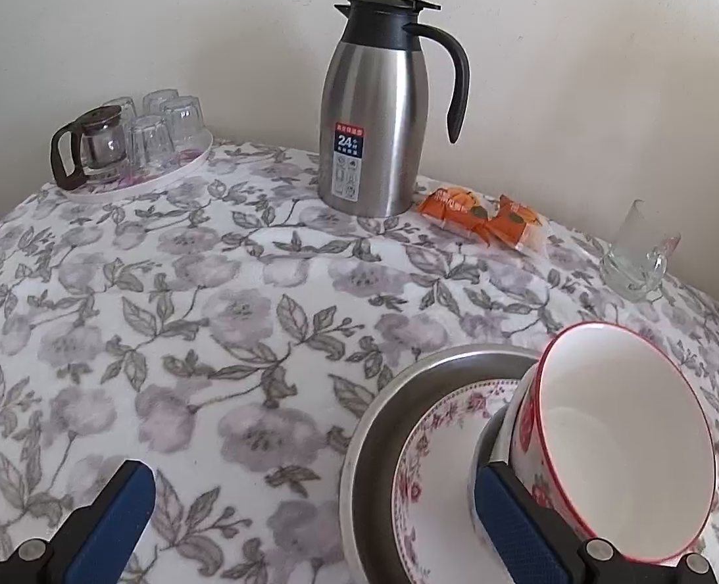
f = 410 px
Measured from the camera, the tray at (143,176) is 514mm away.
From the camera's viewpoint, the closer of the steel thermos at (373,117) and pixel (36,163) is the steel thermos at (373,117).
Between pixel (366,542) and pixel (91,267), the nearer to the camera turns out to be pixel (366,542).
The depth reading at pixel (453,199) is 477mm.
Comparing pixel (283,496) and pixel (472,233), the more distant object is pixel (472,233).
